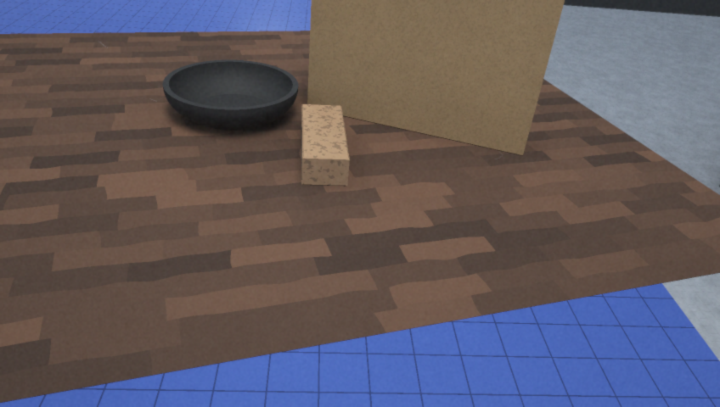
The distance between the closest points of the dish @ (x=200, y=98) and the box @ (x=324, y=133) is 0.007m.
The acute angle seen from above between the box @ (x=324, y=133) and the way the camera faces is 8°.
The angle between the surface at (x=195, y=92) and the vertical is 49°.
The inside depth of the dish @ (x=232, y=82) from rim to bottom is 0.019m.
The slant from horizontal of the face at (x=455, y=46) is 90°.
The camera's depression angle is 33°.
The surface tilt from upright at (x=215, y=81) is 41°.
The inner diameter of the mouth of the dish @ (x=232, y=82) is 0.079m.
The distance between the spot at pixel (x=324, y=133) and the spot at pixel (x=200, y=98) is 0.114m.
